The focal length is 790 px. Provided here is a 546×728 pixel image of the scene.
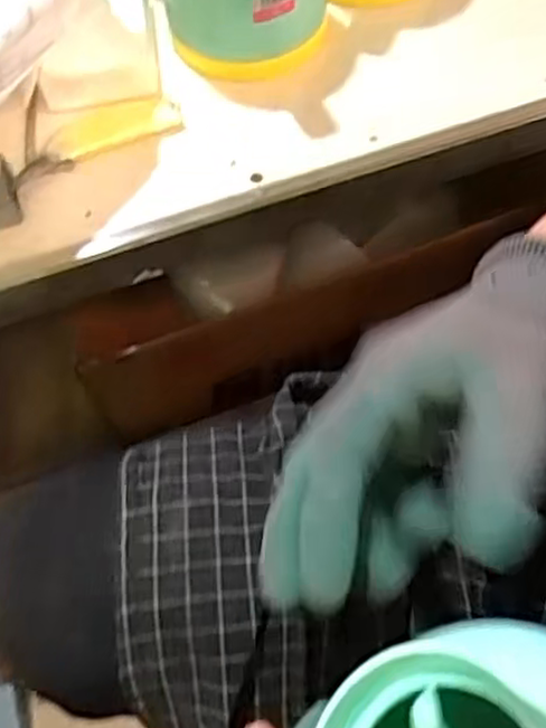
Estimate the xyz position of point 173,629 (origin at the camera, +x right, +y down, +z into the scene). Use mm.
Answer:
(-46, 121, 401)

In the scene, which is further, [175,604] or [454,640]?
[175,604]

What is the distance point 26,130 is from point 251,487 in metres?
0.355

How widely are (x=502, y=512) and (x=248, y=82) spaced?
17.23 inches

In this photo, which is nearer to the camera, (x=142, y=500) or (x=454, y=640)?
(x=454, y=640)

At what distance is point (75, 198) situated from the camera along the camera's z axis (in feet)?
1.879

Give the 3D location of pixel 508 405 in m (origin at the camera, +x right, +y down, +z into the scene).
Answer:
(0.089, 0.014, 0.301)

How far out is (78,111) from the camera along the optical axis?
0.615 meters

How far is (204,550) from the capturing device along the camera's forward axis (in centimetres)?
40.6

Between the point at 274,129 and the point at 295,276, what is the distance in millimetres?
464

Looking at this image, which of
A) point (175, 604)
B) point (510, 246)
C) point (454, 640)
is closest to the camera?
point (454, 640)

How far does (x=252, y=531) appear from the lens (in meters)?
0.411

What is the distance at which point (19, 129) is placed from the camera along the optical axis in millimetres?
605

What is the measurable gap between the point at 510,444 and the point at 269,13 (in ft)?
1.329

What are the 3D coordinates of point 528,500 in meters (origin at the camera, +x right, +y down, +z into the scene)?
(0.092, 0.048, 0.293)

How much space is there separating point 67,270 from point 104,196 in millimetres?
60

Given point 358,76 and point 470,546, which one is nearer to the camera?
point 470,546

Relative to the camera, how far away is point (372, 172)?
1.947 feet

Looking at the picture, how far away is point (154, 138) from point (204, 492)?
29.7 cm

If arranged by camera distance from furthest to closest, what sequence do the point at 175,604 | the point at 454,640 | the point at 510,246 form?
the point at 175,604 → the point at 510,246 → the point at 454,640

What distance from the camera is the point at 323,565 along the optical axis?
0.304 m

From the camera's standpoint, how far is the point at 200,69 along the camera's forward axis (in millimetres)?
621

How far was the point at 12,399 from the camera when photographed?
42.80 inches
